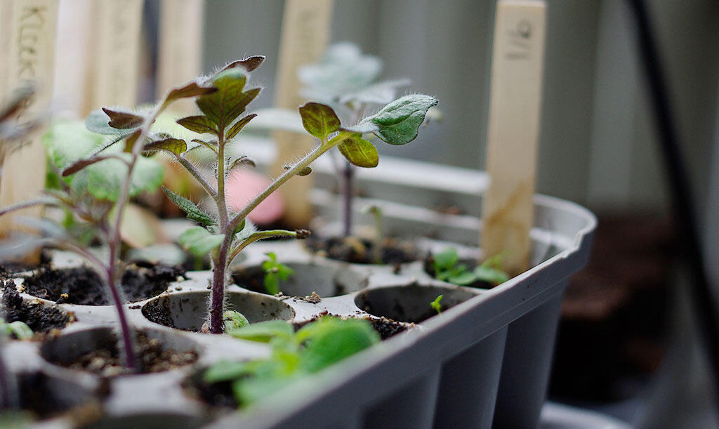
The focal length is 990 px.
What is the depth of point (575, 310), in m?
0.573
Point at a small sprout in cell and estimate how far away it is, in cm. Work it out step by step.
Position in the image: (463, 272)
Edge pixels: (432, 265), (508, 275)
Size in pixels = sqrt((508 - 432)^2 + (275 - 265)^2) = 77 px
Actual size ≈ 3.0 cm
Distance = focal length * actual size / size in pixels = 990 * 3.0 / 77 = 38.6 cm
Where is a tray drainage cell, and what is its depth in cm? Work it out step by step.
Position in the image: (108, 354)
Edge pixels: (40, 350), (197, 350)
Size in pixels = 197 - 40 = 157 px
Actual size ≈ 4.6 cm
Distance = focal length * actual size / size in pixels = 990 * 4.6 / 157 = 29.0 cm
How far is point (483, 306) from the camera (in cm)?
28.0
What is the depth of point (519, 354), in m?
0.352
